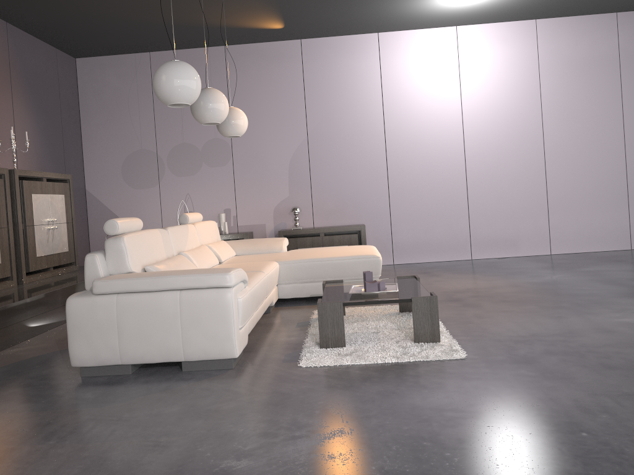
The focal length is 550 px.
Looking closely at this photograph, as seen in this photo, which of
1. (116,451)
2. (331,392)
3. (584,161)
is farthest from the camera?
(584,161)

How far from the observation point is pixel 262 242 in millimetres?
5444

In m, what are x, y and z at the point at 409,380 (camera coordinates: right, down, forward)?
(0.44, 0.80, 2.59)

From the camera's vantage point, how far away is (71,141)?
23.0 ft

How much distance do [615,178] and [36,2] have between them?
22.6ft

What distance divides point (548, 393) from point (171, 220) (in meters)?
5.75

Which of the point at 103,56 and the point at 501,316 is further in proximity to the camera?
the point at 103,56

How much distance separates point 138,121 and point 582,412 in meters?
6.45

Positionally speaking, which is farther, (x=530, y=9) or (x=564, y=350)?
(x=530, y=9)

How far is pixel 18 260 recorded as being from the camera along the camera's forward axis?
5097 mm

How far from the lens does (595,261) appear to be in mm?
6144

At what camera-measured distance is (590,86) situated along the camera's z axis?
6935mm

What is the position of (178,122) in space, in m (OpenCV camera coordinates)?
(-1.82, -1.15, 7.21)

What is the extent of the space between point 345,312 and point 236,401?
185cm

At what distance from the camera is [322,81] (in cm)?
710

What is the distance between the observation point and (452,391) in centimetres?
240

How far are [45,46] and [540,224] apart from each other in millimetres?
6468

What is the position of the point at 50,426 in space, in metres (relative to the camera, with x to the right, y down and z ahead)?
(-1.13, 0.92, 2.32)

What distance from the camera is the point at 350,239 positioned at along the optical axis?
264 inches

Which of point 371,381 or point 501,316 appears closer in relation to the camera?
point 371,381

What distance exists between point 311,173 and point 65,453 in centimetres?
534

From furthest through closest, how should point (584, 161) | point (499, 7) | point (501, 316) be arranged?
1. point (584, 161)
2. point (499, 7)
3. point (501, 316)

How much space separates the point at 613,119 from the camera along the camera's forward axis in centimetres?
693
